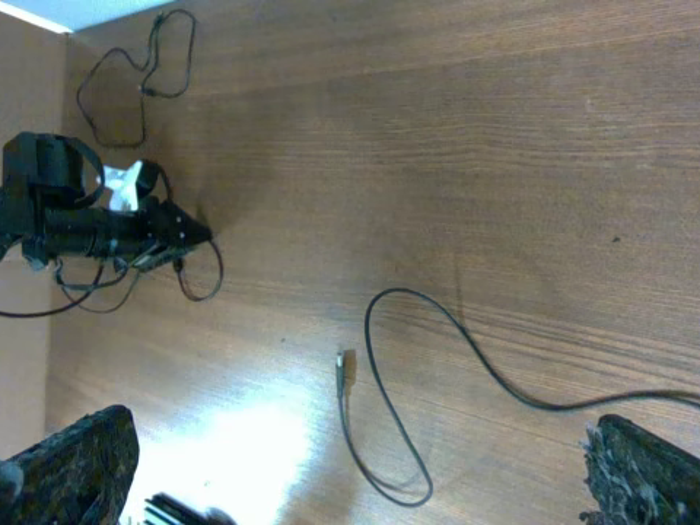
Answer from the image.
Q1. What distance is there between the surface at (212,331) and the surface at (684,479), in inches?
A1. 25.0 in.

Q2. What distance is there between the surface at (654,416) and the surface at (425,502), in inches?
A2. 9.1 in.

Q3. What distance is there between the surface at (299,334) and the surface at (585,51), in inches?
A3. 16.1 in.

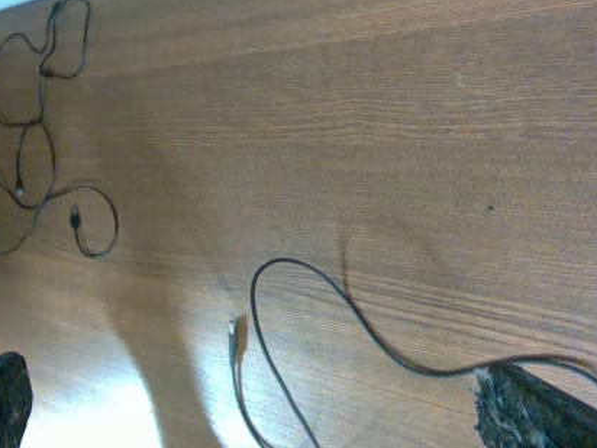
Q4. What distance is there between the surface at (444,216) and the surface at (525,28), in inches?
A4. 6.7 in.

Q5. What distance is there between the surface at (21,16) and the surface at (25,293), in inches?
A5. 18.6 in.

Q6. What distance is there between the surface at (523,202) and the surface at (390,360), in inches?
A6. 7.3 in.

